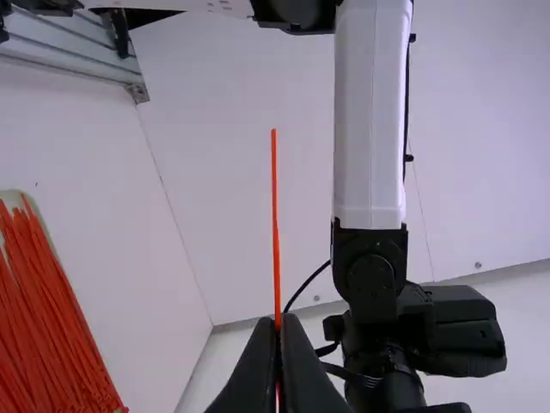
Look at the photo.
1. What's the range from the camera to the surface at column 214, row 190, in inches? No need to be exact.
33 in
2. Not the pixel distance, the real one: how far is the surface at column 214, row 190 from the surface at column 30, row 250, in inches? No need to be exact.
18 in
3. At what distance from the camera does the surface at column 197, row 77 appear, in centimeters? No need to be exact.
77 cm
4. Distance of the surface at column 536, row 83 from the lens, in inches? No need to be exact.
29 in
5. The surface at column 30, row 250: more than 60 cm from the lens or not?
no
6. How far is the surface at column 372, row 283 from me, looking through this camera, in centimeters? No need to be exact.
26 cm
